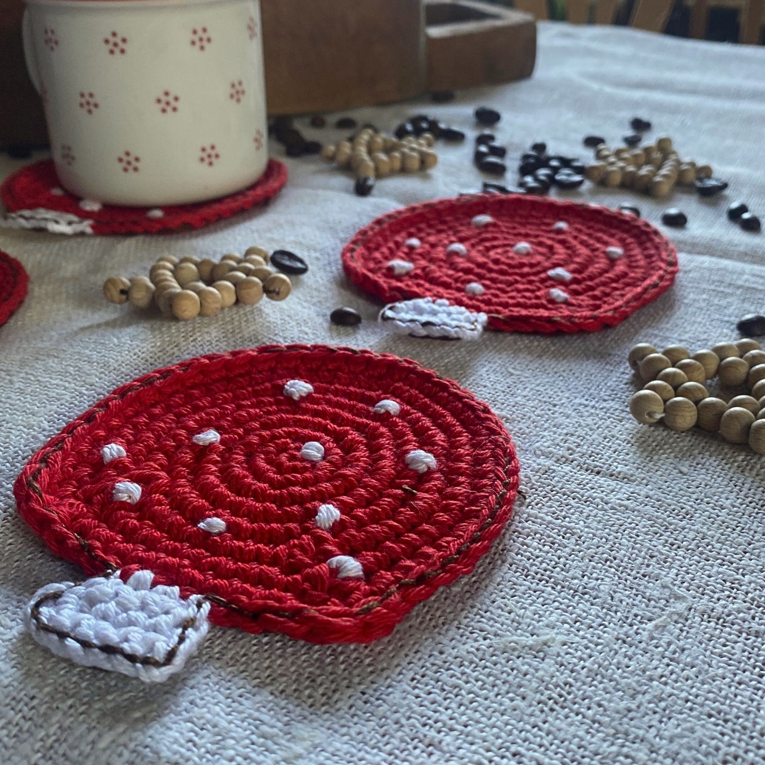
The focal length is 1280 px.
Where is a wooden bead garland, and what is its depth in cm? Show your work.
Location: (199, 284)
Edges: (103, 293), (287, 279)
Size in the image = √((287 − 103)² + (293 − 279)²) = 185 px
Physical size ≈ 5.3 cm
Depth = focal length × physical size ÷ size in the image = 1280 × 5.3 ÷ 185 = 36.7 cm
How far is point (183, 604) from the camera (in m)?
0.265
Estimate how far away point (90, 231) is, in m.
0.408
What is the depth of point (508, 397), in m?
0.331
